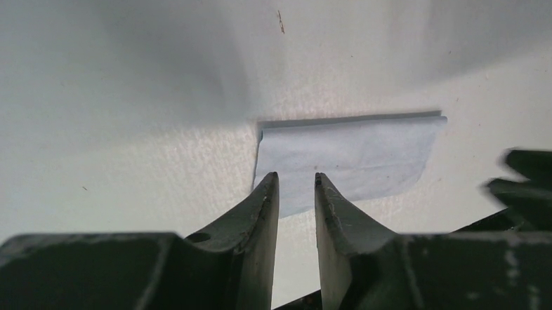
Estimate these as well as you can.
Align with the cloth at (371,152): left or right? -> Right, no doubt.
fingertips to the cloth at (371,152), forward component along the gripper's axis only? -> 4.7 centimeters in the pointing direction.
